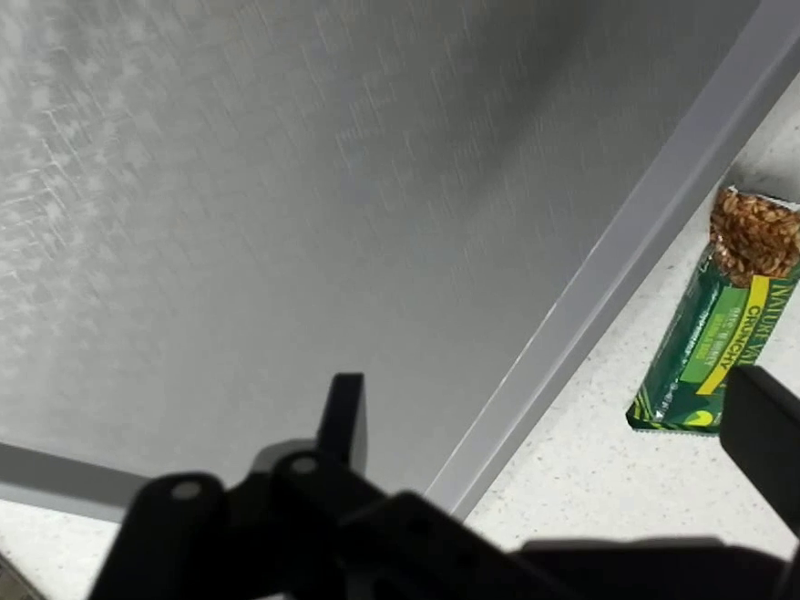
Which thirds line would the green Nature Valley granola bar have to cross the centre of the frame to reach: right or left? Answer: left
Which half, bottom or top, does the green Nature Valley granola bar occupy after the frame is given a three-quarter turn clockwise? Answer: top
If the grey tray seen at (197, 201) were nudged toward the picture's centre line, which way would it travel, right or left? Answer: right
